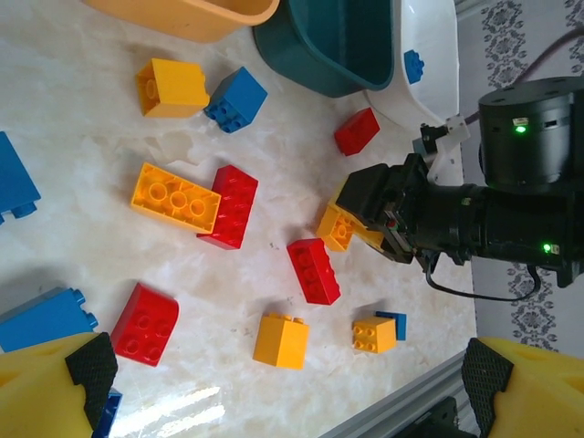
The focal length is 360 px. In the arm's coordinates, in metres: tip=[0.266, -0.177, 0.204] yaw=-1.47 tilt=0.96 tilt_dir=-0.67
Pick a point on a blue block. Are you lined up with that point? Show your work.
Blue block: pixel (53, 317)
Spot straight below the gripper: (91, 312)
Offset right in the image ~ -0.021 m
Offset up in the image ~ -0.001 m
Image right, in the arm's axes = (cos(yaw), sin(yaw)) = (cos(-1.47), sin(-1.47)) = (0.101, -0.995)
Image up, in the arm's axes = (-sin(yaw), cos(yaw)) = (0.995, 0.101)
Move = offset right * image right + offset up * image up = -0.021 * (0.101, -0.995) + (-0.001) * (0.995, 0.101) = (-0.003, 0.021) m
Goal = tip + move = (0.266, -0.177) + (-0.003, 0.021) = (0.263, -0.156) m
Length of the move = sqrt((-0.003)**2 + 0.021**2) = 0.021 m
Lined up (within 0.02 m)? 0.021 >= 0.02, so no
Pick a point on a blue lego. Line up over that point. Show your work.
Blue lego: pixel (238, 99)
Spot straight below the gripper: (91, 312)
Offset right in the image ~ 0.090 m
Offset up in the image ~ 0.165 m
Image right, in the arm's axes = (cos(yaw), sin(yaw)) = (cos(-1.47), sin(-1.47)) = (0.101, -0.995)
Image up, in the arm's axes = (-sin(yaw), cos(yaw)) = (0.995, 0.101)
Move = offset right * image right + offset up * image up = 0.090 * (0.101, -0.995) + 0.165 * (0.995, 0.101) = (0.173, -0.073) m
Goal = tip + move = (0.266, -0.177) + (0.173, -0.073) = (0.439, -0.250) m
Length of the move = sqrt(0.173**2 + (-0.073)**2) = 0.188 m
Already lined up (within 0.02 m)? 0.188 >= 0.02, so no
